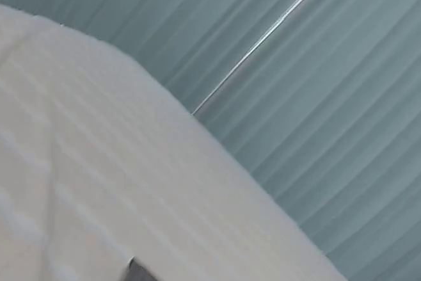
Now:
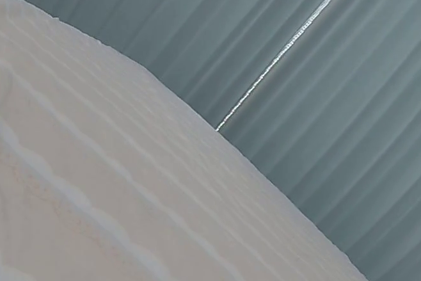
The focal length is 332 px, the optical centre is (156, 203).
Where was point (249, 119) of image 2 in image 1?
[225, 102]
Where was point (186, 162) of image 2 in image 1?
[158, 146]
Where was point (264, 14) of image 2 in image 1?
[244, 8]
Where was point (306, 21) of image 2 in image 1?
[281, 16]
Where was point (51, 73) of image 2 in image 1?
[71, 90]
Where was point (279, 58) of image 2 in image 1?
[254, 48]
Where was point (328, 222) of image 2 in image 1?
[291, 194]
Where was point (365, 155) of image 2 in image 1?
[326, 138]
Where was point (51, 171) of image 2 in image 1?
[84, 159]
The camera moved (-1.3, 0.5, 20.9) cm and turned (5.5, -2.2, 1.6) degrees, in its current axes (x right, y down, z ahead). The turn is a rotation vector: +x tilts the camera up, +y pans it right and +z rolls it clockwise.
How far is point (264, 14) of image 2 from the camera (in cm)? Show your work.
In image 1: (244, 8)
Lens distortion: too large to triangulate
Depth by eye: about 121.6 cm
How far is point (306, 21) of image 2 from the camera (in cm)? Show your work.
In image 1: (281, 16)
Lens distortion: too large to triangulate
Depth by eye: about 117.2 cm
